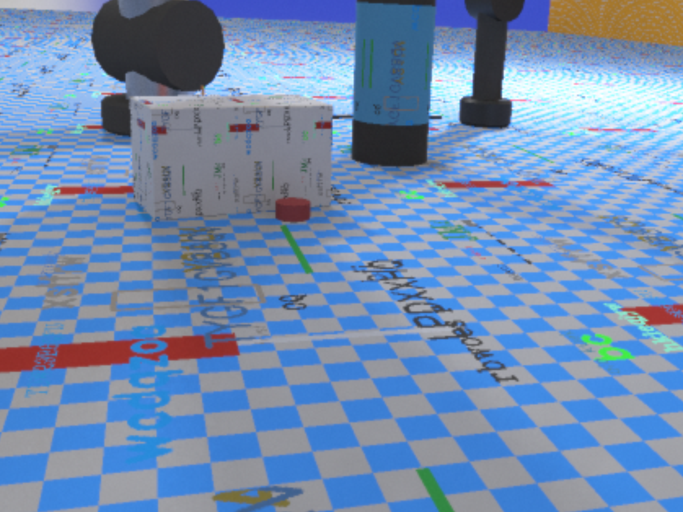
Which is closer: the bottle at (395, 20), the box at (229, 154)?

the box

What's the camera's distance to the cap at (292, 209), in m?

0.579 meters

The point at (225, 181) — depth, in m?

0.587 meters

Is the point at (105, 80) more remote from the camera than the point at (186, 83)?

yes

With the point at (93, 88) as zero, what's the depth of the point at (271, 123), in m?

-0.695 meters

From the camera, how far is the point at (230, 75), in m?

1.572 meters

